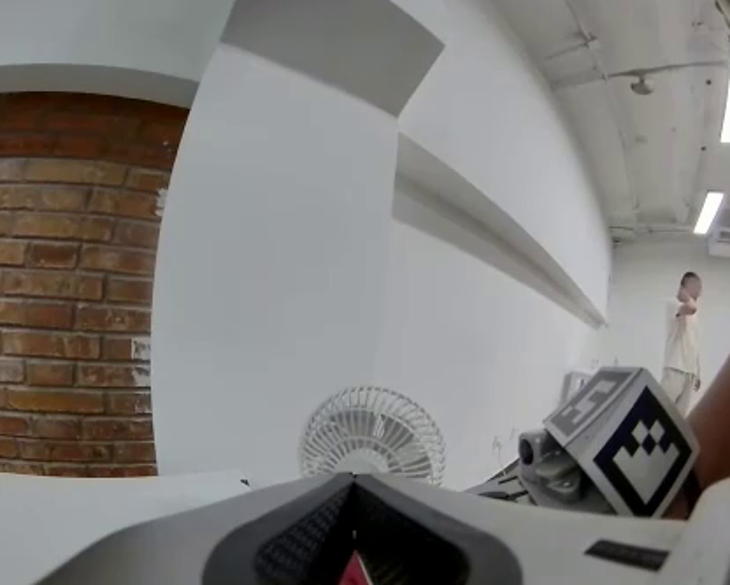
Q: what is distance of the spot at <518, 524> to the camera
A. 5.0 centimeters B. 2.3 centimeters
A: A.
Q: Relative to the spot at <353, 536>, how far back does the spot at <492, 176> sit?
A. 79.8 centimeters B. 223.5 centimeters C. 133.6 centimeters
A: A.
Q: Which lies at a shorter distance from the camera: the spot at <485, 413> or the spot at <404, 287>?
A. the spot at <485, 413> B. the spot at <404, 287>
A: B.
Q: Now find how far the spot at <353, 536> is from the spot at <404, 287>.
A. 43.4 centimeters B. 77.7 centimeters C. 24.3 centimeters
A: B.
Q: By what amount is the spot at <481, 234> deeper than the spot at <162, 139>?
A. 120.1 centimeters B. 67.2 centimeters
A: B.
